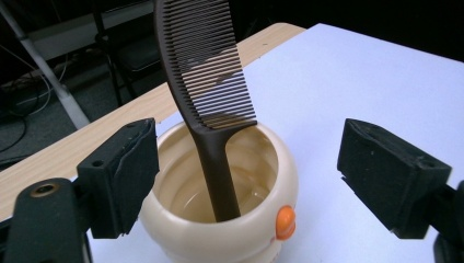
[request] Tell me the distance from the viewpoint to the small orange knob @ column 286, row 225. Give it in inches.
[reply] The camera is separated from the small orange knob @ column 286, row 225 by 4.9 in.
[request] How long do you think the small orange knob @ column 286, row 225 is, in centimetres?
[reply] The estimate for the length of the small orange knob @ column 286, row 225 is 1.8 cm.
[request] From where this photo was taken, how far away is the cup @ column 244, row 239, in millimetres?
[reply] The cup @ column 244, row 239 lies at roughly 119 mm from the camera.
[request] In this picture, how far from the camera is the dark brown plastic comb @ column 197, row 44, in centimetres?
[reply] Along the camera's viewing axis, the dark brown plastic comb @ column 197, row 44 is 14.4 cm out.
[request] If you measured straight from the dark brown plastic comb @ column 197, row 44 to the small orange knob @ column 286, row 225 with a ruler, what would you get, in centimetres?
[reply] The dark brown plastic comb @ column 197, row 44 and the small orange knob @ column 286, row 225 are 11.5 cm apart.
